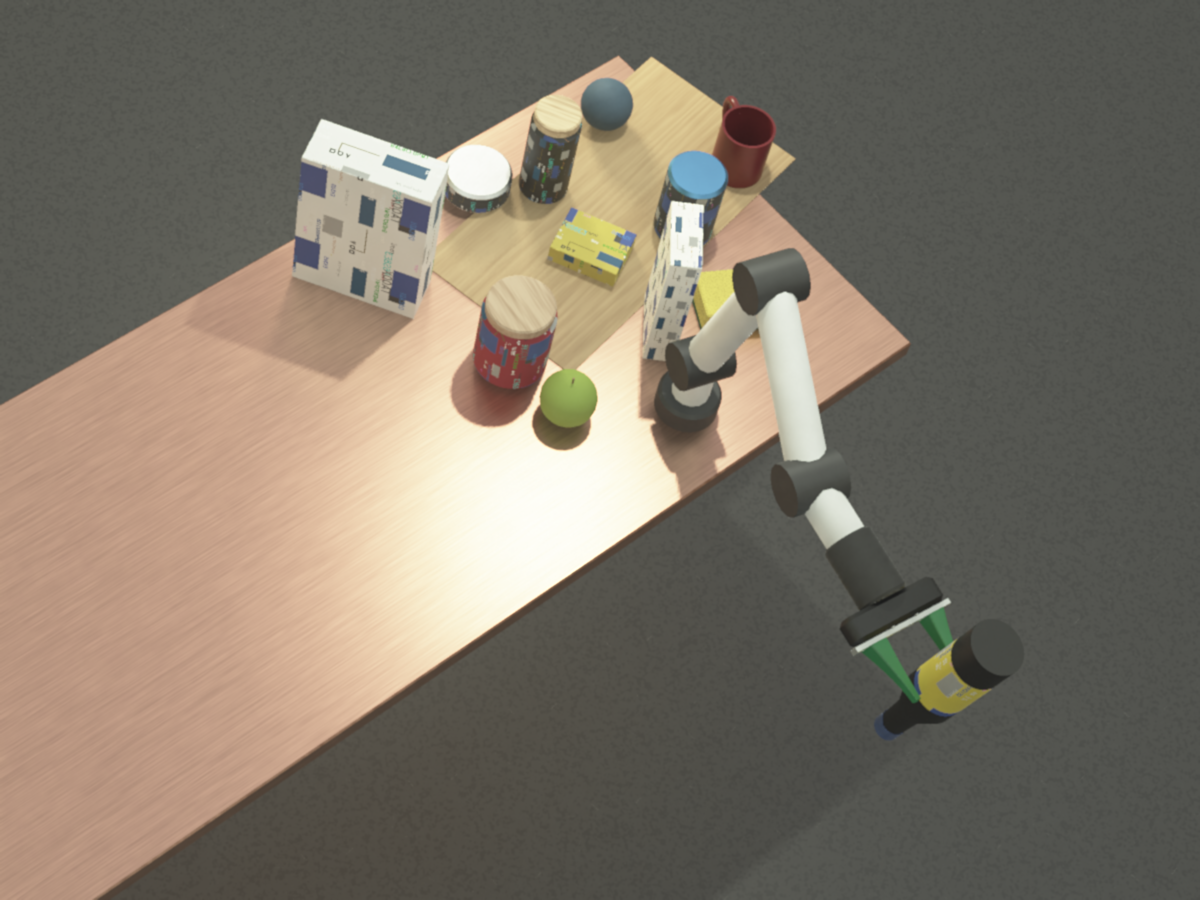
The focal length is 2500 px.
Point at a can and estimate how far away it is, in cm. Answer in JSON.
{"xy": [693, 187], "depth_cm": 299.3}
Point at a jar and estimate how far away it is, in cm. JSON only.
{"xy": [515, 332], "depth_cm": 283.5}
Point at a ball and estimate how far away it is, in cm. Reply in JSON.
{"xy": [606, 104], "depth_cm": 310.9}
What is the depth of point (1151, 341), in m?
3.942
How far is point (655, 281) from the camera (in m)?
2.941
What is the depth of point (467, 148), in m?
3.068
